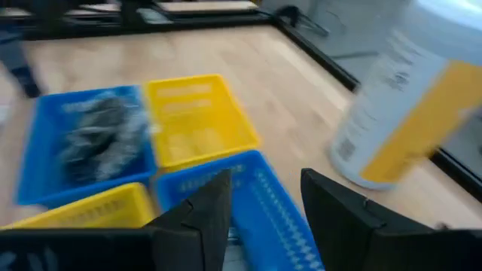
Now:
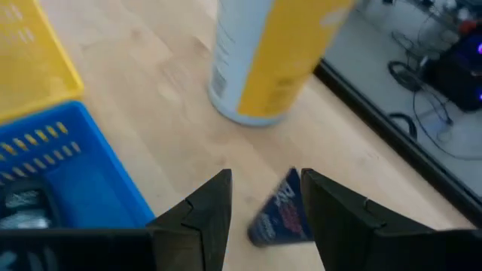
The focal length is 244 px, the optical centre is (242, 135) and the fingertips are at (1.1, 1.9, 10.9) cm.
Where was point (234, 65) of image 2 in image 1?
[369, 137]
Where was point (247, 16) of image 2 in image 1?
[393, 104]
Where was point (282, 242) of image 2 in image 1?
out of view
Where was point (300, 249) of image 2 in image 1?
out of view
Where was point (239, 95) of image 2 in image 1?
[368, 161]
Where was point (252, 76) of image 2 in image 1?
[385, 147]
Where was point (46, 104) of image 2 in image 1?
[235, 150]
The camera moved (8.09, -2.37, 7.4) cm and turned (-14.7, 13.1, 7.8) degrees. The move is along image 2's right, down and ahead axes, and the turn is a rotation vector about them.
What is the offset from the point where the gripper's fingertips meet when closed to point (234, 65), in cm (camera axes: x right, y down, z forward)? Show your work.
Match in image 1: (369, 137)
Lens distortion: small
Corrected for the turn = (369, 137) rotated by (14.7, -13.1, -7.8) degrees = (303, 63)
Parallax in x = 303 - 234 = 69 px
Pixels from centre = 303 - 242 = 61 px
Depth = (focal length × move right - pixels from centre × move ahead) / parallax = (244 × 8.09 - 61 × 7.4) / 69 = (1973.96 - 451.4) / 69 = 1522.56 / 69 = 22.1 cm
Right of the camera = (x - centre x) × depth / focal length = (234 - 242) × 22.1 / 244 = -0.7 cm
Down from the camera = (y - centre y) × depth / focal length = (65 - 135) × 22.1 / 244 = -6.3 cm
From the fingertips = (right, down, depth) - fingertips = (-0.7, -6.3, 22.1) - (1.1, 1.9, 10.9) = (-1.8, -8.2, 11.2) cm
Between the fingers? no
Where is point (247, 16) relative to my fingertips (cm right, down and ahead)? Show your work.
Match in image 1: (393, 104)
Lens distortion: small
Corrected for the turn = (393, 104) rotated by (14.7, -13.1, -7.8) degrees = (323, 27)
Parallax in x = 323 - 247 = 76 px
Pixels from centre = 323 - 242 = 81 px
Depth = (focal length × move right - pixels from centre × move ahead) / parallax = (244 × 8.09 - 81 × 7.4) / 76 = (1973.96 - 599.4) / 76 = 1374.56 / 76 = 18.1 cm
Right of the camera = (x - centre x) × depth / focal length = (247 - 242) × 18.1 / 244 = 0.4 cm
Down from the camera = (y - centre y) × depth / focal length = (16 - 135) × 18.1 / 244 = -8.8 cm
From the fingertips = (right, down, depth) - fingertips = (0.4, -8.8, 18.1) - (1.1, 1.9, 10.9) = (-0.7, -10.7, 7.2) cm
Between the fingers? no
